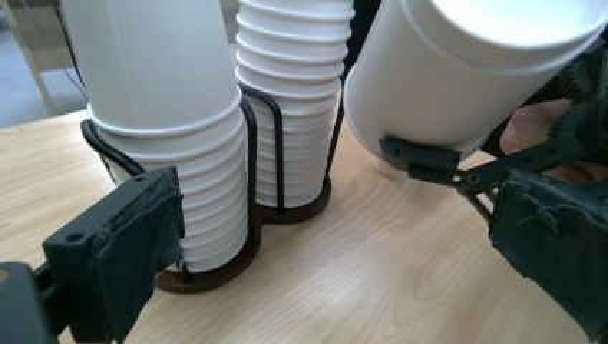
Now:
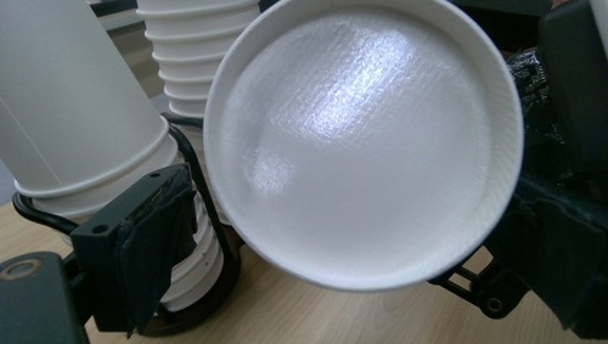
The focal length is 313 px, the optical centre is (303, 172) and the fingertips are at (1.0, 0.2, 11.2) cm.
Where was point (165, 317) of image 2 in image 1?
[183, 275]
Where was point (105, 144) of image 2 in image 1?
[187, 99]
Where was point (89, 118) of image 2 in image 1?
[182, 71]
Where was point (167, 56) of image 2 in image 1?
[251, 23]
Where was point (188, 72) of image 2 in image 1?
[267, 45]
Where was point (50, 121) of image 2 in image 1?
[149, 63]
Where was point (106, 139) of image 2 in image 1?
[190, 96]
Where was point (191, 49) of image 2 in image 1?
[278, 24]
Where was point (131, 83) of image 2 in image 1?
[222, 46]
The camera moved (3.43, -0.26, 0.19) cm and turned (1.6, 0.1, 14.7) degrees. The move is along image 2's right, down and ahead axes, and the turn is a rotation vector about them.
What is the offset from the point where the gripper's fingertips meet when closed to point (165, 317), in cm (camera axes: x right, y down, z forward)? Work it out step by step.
Same point in image 1: (183, 275)
Lens distortion: small
Without the rotation = (183, 275) rotated by (-1.6, -0.1, -14.7) degrees = (213, 312)
Disparity in x = 213 − 165 = 48 px
Pixels from centre = 213 − 303 = -90 px
Depth = (focal length × move right − pixels from centre × move ahead) ÷ disparity = (313 × 3.43 − (-90) × 0.19) ÷ 48 = (1073.59 − (-17.1)) ÷ 48 = 1090.69 ÷ 48 = 22.7 cm
Right of the camera ≈ -10.1 cm
Down from the camera ≈ 10.7 cm
Offset = (right, down, depth) − fingertips = (-10.1, 10.7, 22.7) − (1.0, 0.2, 11.2) = (-11.1, 10.5, 11.5) cm
Between the fingers? no
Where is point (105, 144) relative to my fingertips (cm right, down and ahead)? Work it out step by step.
Same point in image 1: (187, 99)
Lens distortion: small
Without the rotation = (187, 99) rotated by (-1.6, -0.1, -14.7) degrees = (173, 140)
Disparity in x = 173 − 105 = 68 px
Pixels from centre = 173 − 303 = -130 px
Depth = (focal length × move right − pixels from centre × move ahead) ÷ disparity = (313 × 3.43 − (-130) × 0.19) ÷ 68 = (1073.59 − (-24.7)) ÷ 68 = 1098.29 ÷ 68 = 16.2 cm
Right of the camera ≈ -10.4 cm
Down from the camera ≈ -1.5 cm
Offset = (right, down, depth) − fingertips = (-10.4, -1.5, 16.2) − (1.0, 0.2, 11.2) = (-11.4, -1.7, 5.0) cm
Between the fingers? no
